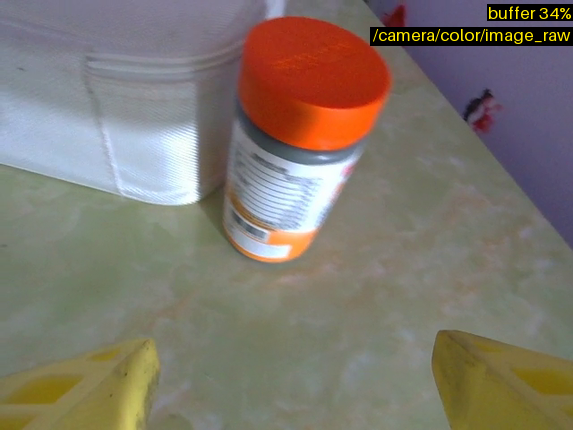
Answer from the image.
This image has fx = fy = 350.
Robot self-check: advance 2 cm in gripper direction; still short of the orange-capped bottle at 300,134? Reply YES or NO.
YES.
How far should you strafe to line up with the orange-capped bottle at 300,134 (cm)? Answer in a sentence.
The side-to-side move that centers the gripper on the orange-capped bottle at 300,134 is 0.2 cm to the right.
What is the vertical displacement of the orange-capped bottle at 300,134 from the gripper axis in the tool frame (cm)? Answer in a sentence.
In tool coordinates, the vertical delta from the gripper's pointing axis to the orange-capped bottle at 300,134 is 4.8 cm up.
